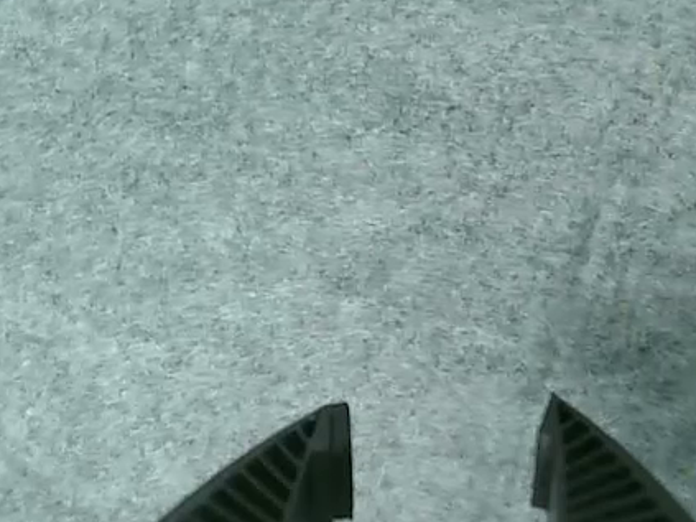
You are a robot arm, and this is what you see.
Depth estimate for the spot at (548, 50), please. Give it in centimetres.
21.7 cm.

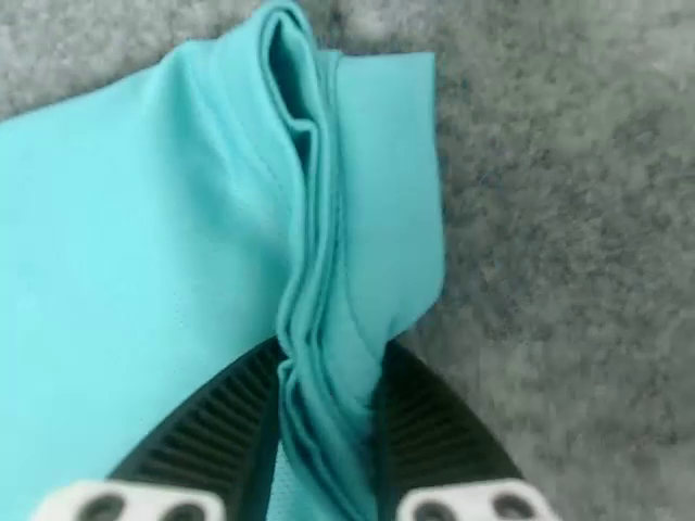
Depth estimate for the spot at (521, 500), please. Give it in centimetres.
7.4 cm.

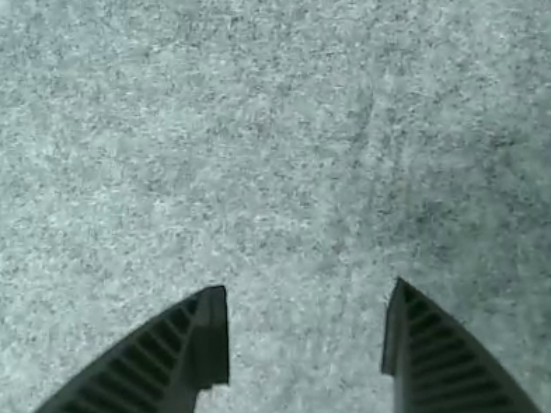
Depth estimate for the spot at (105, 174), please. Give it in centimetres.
21.2 cm.

